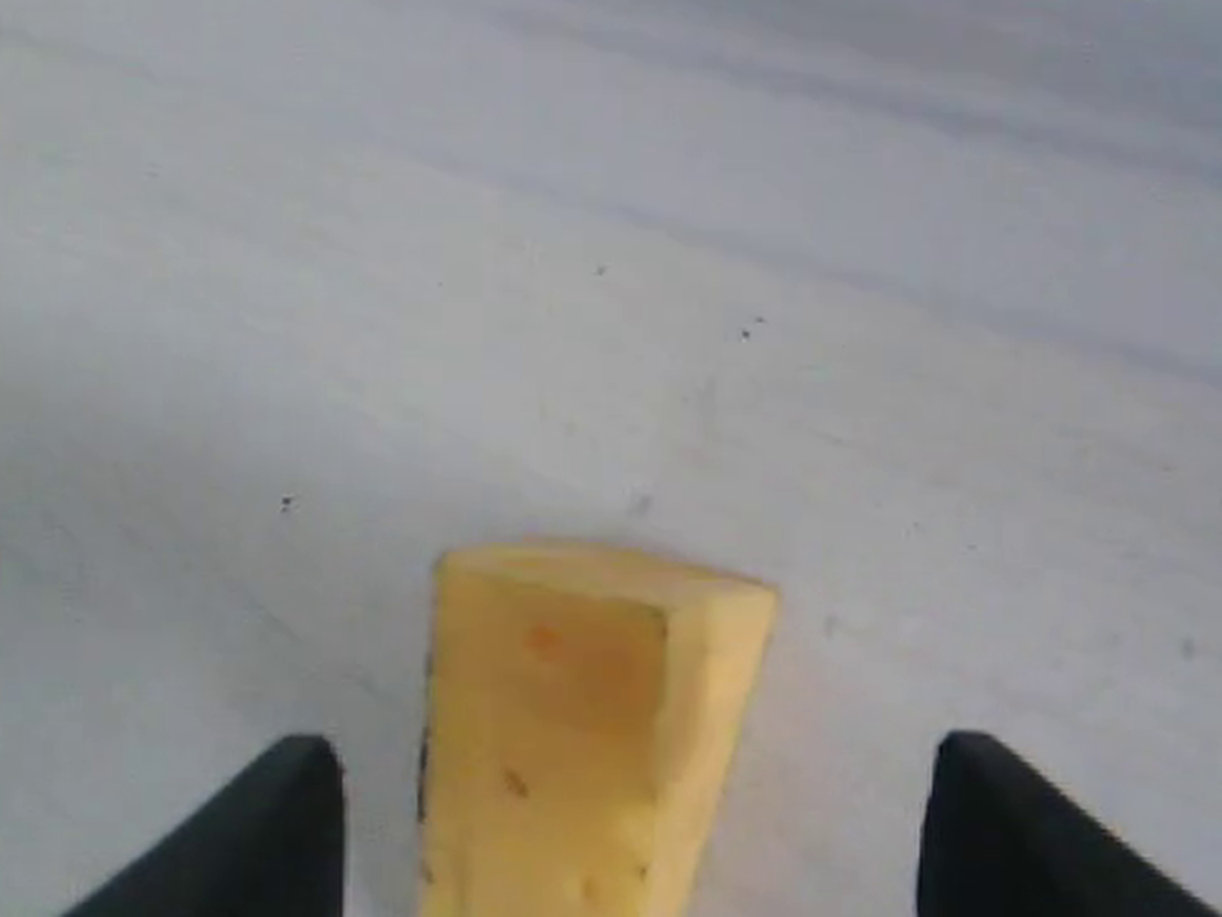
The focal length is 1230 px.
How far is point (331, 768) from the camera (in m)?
0.11
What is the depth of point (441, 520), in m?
0.21
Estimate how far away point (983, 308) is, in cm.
19.6
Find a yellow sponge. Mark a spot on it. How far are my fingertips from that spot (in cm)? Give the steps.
Where the fingertips would meet: pixel (630, 817), depth ≈ 12.0 cm
Yellow sponge: pixel (581, 793), depth ≈ 15.2 cm
Forward = object depth - fingertip depth = 15.2 - 12.0 = 3.2 cm
Right of the fingertips ≈ -0.6 cm
Down from the fingertips ≈ 0.5 cm
Straight-line distance = √(forward² + right² + down²) = √(3.2² + (-0.6)² + 0.5²) = 3.3 cm
